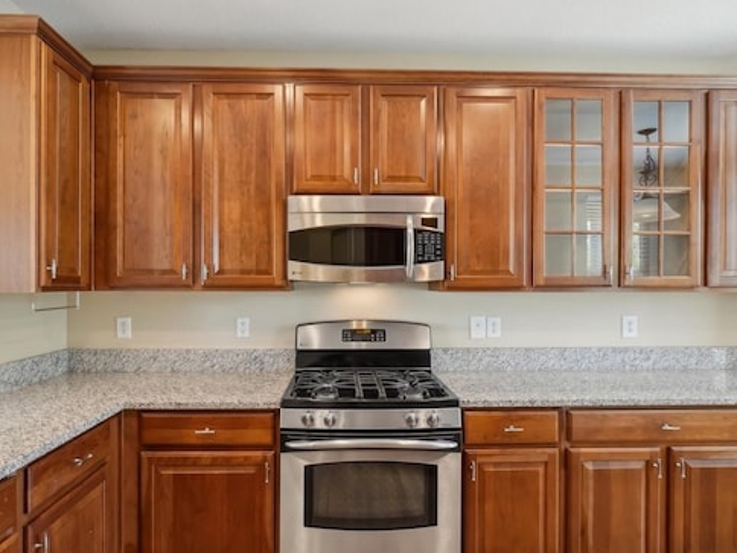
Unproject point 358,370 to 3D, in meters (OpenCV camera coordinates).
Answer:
(-0.05, 0.50, 2.74)

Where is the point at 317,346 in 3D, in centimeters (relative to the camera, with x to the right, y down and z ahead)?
(-28, 38, 277)

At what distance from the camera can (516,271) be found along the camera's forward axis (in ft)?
8.50

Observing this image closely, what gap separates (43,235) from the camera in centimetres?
202

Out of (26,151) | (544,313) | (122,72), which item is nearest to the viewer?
(26,151)

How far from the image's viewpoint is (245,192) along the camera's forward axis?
2.53 metres

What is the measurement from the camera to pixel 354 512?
215 cm

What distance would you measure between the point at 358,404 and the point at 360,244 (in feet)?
2.56

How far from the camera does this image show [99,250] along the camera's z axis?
8.13ft

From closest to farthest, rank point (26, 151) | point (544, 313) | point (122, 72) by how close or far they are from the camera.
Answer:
point (26, 151), point (122, 72), point (544, 313)

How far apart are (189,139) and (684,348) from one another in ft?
9.41

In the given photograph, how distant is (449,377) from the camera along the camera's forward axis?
8.92 feet

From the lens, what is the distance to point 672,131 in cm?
267

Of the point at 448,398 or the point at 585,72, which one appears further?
the point at 585,72

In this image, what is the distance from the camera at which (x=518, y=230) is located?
2594 millimetres

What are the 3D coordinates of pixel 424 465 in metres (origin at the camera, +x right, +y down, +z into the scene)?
(0.23, 0.79, 2.17)

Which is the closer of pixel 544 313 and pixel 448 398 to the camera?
pixel 448 398

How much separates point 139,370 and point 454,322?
5.70 feet

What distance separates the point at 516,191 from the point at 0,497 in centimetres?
235

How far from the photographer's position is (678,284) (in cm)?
264

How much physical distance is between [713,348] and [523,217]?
140cm

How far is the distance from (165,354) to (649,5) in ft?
9.47

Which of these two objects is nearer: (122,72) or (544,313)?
(122,72)
